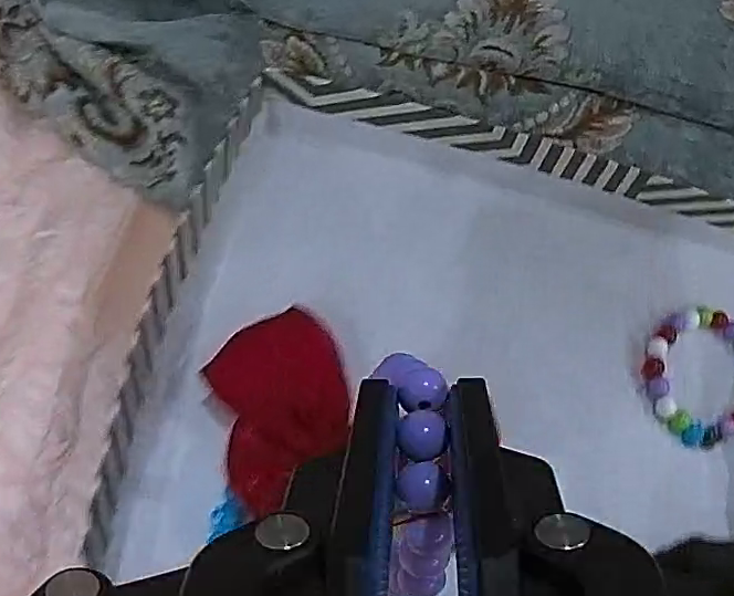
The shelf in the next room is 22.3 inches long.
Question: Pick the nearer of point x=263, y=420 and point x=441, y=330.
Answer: point x=263, y=420

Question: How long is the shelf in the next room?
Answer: 22.3 inches

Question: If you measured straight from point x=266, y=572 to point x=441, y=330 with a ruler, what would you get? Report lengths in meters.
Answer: 0.198 m

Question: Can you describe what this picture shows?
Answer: A black gripper holds purple beads over a white-bottomed box with a striped rim, which also contains a red cloth-like item and a multicoloured bead bracelet, with patterned fabric around it.

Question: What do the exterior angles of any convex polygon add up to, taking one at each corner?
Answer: They add up to 360 degrees.

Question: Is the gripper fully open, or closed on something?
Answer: closed on something

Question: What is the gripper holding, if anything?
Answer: a string of purple beads

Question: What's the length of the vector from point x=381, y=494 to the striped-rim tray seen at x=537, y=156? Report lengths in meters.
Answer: 0.229 m

